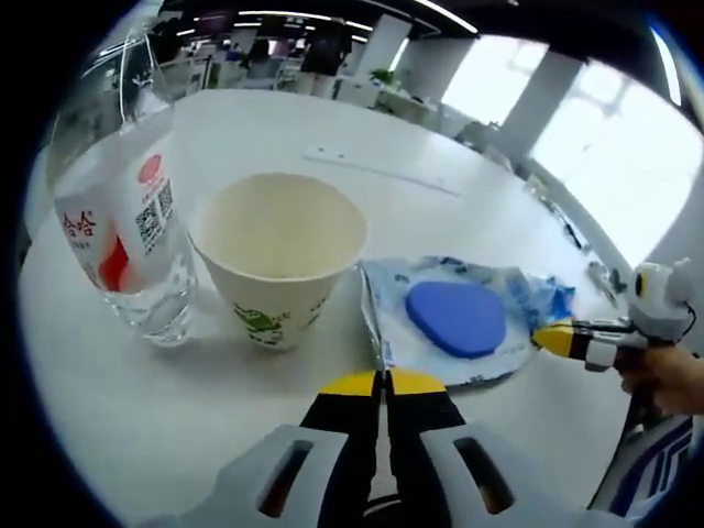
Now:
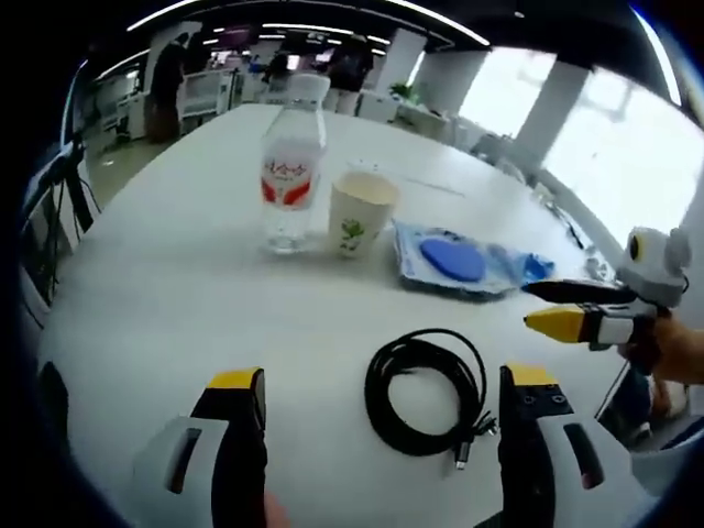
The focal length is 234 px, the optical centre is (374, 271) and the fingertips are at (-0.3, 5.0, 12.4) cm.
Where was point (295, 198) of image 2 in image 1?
[118, 276]
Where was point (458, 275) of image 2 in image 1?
[468, 350]
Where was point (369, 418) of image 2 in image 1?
out of view
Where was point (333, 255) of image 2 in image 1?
[248, 347]
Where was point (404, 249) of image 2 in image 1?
[379, 318]
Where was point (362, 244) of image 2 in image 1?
[289, 335]
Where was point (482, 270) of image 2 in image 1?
[502, 327]
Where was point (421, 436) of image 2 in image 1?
out of view
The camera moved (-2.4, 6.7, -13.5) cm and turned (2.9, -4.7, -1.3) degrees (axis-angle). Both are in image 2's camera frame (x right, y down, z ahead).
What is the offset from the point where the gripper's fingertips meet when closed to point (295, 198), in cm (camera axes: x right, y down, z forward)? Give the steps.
Same point in image 1: (118, 276)
Lens distortion: too large to triangulate
Estimated depth ≈ 18.8 cm
Right of the camera ≈ -6.9 cm
Down from the camera ≈ -6.3 cm
From the fingertips = (right, down, depth) − fingertips = (-6.9, -6.3, 18.8) − (-0.3, 5.0, 12.4) = (-6.6, -11.3, 6.4) cm
Is that point where the fingertips would close? no
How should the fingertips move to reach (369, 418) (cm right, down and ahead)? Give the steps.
Same point in image 1: out of view, so can't triangulate
Estimated depth ≈ 15.4 cm
Right of the camera ≈ -0.3 cm
Down from the camera ≈ 11.3 cm
From the fingertips = (right, down, depth) − fingertips = (-0.3, 11.3, 15.4) − (-0.3, 5.0, 12.4) = (0.0, 6.3, 3.0) cm
Is that point where the fingertips would close? no
